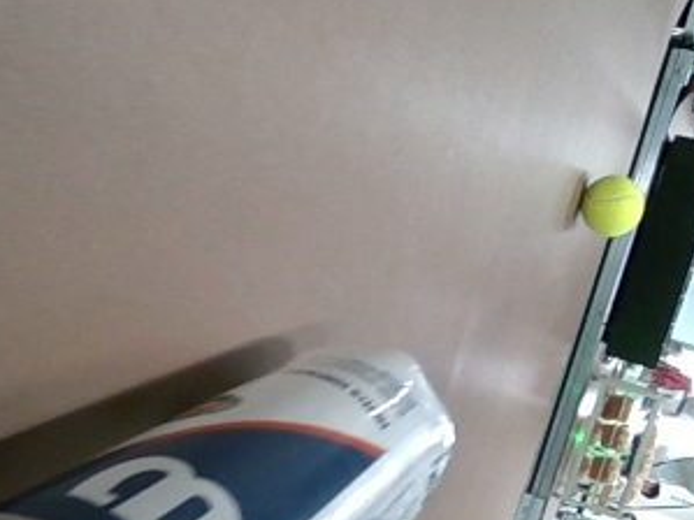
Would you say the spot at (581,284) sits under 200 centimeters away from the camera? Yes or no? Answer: yes
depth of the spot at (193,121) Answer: 24.7 centimeters
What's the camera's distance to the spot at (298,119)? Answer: 30.6 centimeters
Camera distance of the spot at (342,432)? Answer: 24.8 centimeters
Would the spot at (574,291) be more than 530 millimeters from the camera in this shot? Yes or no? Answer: yes
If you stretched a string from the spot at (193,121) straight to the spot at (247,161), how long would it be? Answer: 3.5 centimeters
